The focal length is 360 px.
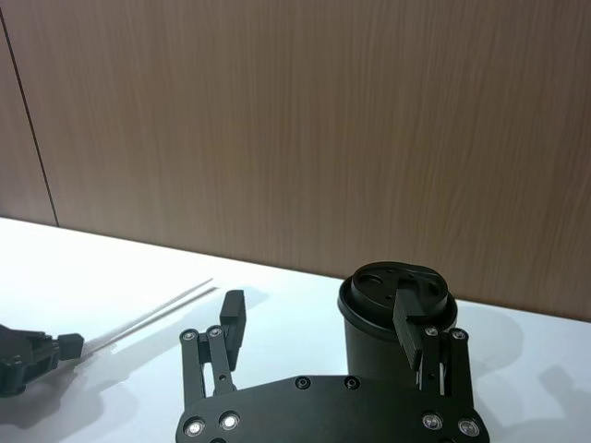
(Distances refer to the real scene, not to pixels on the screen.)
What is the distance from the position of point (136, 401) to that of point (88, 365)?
0.075m

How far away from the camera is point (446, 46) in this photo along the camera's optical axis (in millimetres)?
353

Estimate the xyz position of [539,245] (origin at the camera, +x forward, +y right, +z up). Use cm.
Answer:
(39.6, 26.7, -2.6)

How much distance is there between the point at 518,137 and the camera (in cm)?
36.4

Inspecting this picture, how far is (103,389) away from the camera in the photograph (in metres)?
0.319

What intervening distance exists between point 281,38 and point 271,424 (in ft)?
1.293

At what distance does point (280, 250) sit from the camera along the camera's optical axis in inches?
19.98

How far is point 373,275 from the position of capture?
0.291m

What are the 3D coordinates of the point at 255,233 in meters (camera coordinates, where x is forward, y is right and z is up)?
(0.510, -0.059, -0.016)

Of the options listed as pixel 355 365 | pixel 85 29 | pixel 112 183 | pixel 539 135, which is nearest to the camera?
pixel 355 365

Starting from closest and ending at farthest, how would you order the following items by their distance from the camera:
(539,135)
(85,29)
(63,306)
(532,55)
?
(532,55)
(539,135)
(63,306)
(85,29)

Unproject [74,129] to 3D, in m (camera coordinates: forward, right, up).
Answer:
(0.541, -0.335, 0.139)

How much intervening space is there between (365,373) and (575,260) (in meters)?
0.283

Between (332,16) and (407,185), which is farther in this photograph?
(407,185)

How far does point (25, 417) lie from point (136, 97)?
1.246ft

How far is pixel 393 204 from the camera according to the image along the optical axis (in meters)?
0.431

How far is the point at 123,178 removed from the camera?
0.548 metres

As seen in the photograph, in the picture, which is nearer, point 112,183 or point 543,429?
point 543,429

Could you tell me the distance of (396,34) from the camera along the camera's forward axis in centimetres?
36.3

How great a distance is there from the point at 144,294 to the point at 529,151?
0.466 meters

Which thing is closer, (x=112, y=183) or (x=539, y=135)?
(x=539, y=135)

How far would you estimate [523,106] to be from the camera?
352 millimetres

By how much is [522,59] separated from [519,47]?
0.011m
